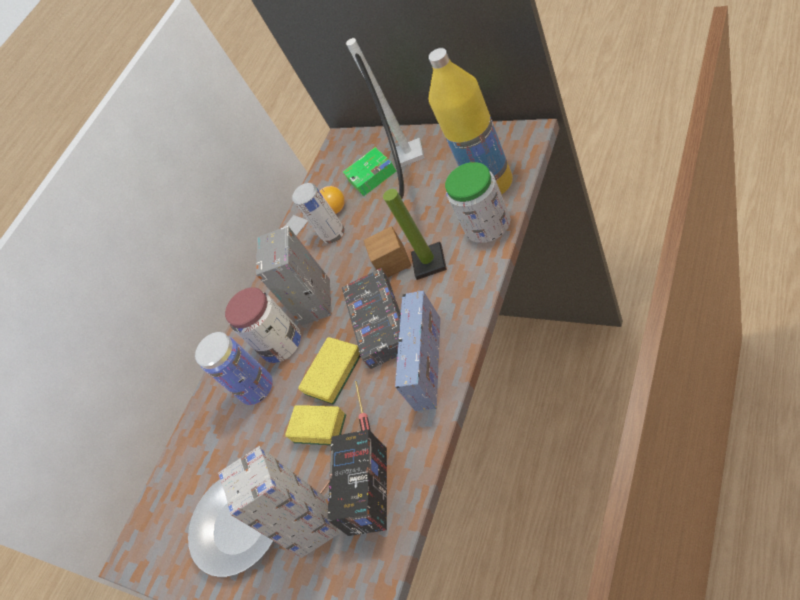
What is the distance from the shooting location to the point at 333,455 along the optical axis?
3.658 feet

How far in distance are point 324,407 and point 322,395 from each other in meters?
0.03

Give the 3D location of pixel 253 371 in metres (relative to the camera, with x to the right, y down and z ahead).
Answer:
(-0.259, 0.126, 1.282)

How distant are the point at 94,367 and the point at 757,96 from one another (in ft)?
6.95

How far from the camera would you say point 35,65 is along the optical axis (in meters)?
4.75

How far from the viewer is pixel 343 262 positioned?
57.11 inches

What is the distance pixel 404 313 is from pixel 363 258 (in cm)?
26.8

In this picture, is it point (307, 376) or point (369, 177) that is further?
point (369, 177)

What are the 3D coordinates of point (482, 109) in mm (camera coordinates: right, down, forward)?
(142, -329, 1253)

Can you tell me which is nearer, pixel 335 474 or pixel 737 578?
pixel 335 474

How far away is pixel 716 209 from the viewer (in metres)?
1.22

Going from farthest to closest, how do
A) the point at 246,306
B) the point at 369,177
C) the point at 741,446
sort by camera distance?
1. the point at 741,446
2. the point at 369,177
3. the point at 246,306

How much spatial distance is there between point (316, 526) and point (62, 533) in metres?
0.60

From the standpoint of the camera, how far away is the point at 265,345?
4.309 feet

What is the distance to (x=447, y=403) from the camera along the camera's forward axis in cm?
117.6

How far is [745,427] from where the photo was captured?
1770mm

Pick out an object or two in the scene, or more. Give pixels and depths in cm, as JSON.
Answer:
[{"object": "jar", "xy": [233, 368], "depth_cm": 124.2}, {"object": "cube", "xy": [387, 252], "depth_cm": 133.3}]

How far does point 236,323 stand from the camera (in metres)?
1.27
